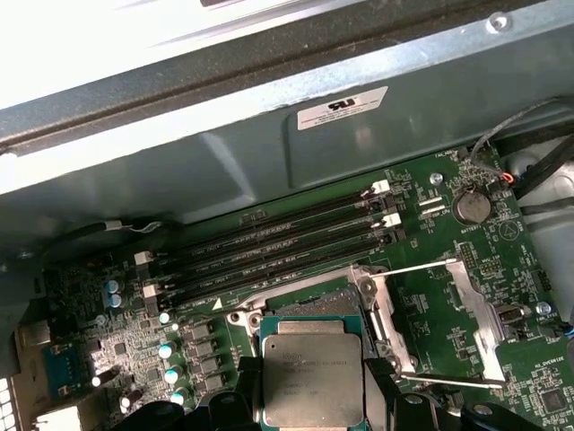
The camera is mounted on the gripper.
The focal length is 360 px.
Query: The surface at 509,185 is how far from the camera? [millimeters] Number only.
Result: 226
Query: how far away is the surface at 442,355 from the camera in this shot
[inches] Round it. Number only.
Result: 8
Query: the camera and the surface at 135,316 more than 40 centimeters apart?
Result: nope
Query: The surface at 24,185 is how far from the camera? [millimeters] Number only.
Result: 79
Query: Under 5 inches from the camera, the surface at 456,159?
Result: nope
